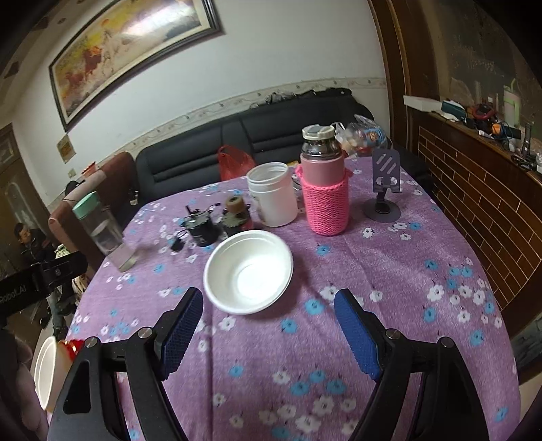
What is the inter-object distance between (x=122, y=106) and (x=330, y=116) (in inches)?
68.67

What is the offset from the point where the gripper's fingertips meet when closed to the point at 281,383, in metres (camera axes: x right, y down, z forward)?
(0.016, 0.143, 0.074)

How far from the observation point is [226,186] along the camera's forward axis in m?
0.606

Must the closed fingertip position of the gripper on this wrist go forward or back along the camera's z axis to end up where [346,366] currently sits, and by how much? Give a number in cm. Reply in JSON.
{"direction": "forward", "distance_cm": 7.0}

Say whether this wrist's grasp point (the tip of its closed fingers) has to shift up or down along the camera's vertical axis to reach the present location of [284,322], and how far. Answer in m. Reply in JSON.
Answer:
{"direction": "down", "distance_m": 0.084}

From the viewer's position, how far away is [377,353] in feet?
0.204

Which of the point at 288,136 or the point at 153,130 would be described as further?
the point at 153,130

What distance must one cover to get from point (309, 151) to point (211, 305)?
28.0 cm

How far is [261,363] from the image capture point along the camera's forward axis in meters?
0.229

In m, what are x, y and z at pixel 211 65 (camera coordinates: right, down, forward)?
(-0.417, -1.258, 1.140)

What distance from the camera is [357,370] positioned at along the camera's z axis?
191 mm

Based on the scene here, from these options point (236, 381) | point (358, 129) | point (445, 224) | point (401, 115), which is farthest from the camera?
point (401, 115)

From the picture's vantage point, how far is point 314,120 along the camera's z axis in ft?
4.000

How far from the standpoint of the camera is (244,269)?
0.341m

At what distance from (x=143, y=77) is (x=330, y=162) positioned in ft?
5.989

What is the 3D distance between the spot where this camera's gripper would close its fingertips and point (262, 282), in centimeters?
19.2

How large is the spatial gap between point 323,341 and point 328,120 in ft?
4.492

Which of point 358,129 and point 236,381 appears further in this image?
point 358,129

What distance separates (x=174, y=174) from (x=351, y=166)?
131.4 cm

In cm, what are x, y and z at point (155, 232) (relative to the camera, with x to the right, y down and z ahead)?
(-31.6, -0.5, 53.0)

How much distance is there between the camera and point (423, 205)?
13.56 inches

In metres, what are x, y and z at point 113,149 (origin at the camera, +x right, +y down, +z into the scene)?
(-1.506, -0.832, 1.497)

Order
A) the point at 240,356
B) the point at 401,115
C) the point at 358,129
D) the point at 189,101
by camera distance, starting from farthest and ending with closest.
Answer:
the point at 189,101
the point at 401,115
the point at 358,129
the point at 240,356

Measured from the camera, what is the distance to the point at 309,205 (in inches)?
13.51

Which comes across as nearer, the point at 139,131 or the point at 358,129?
the point at 358,129

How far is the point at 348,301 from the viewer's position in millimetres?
99

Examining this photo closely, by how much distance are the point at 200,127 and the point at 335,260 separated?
1486 mm
